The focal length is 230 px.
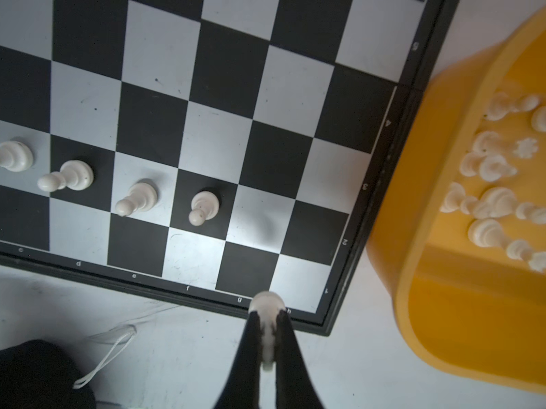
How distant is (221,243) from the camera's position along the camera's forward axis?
14.5 cm

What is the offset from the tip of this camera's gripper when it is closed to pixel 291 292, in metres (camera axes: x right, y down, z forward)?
(0.017, 0.010, 0.062)

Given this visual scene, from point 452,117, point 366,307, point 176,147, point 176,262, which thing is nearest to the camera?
point 452,117

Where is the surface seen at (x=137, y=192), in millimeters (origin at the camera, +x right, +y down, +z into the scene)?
(-76, -7, 126)

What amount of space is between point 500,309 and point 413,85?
171mm

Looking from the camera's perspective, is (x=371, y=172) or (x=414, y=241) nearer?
(x=414, y=241)

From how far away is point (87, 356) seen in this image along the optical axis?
19.3 cm

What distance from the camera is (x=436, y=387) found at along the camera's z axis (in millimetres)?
220

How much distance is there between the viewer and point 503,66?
0.267 feet

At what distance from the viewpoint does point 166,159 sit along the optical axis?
0.421ft

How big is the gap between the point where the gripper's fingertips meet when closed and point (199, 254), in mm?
68

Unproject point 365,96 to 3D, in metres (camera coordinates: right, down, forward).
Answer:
(0.051, -0.056, 0.124)

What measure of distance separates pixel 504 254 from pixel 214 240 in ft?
0.696

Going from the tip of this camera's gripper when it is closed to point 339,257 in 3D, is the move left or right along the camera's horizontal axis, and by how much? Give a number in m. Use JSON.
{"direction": "right", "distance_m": 0.047}

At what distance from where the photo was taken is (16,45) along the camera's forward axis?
10.8 cm

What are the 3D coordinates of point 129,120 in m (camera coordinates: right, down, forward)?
(-0.079, -0.043, 0.121)

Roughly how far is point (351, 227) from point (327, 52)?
0.095 metres

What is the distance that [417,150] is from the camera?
0.117 meters

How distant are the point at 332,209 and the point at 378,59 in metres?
0.080

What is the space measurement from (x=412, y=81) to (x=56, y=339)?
0.309 metres

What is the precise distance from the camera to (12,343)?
7.32 inches

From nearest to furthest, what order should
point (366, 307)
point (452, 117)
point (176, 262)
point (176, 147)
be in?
point (452, 117), point (176, 147), point (176, 262), point (366, 307)

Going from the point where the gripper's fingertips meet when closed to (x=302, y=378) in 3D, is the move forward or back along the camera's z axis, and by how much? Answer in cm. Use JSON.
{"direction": "back", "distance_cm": 3.3}

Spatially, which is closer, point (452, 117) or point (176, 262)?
point (452, 117)

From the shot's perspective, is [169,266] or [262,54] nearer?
[262,54]

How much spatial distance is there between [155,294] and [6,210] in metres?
0.100

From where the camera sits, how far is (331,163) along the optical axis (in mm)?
134
